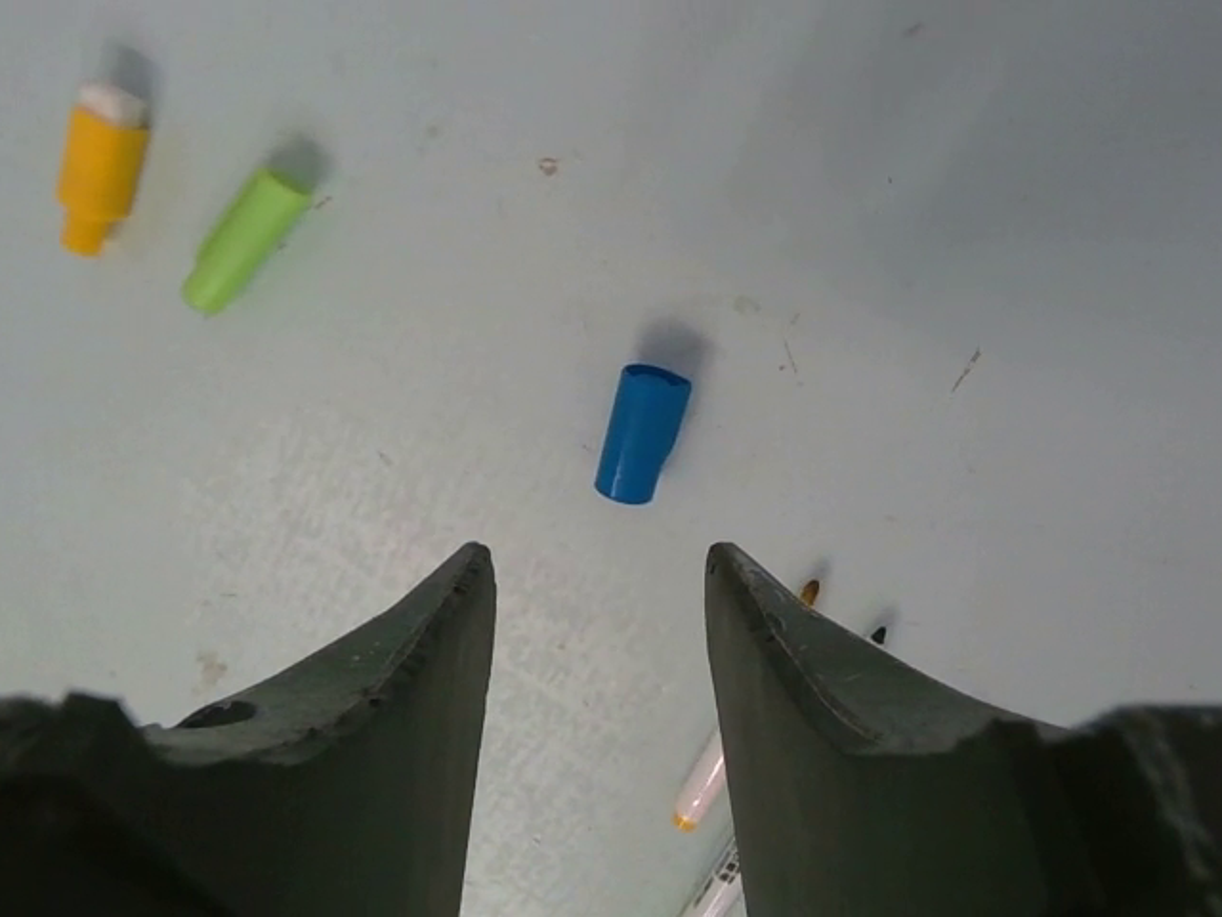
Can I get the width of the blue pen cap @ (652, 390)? ~1.6 centimetres
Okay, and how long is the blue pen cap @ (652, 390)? ~3.4 centimetres
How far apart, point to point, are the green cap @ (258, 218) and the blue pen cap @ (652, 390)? ~10.1 centimetres
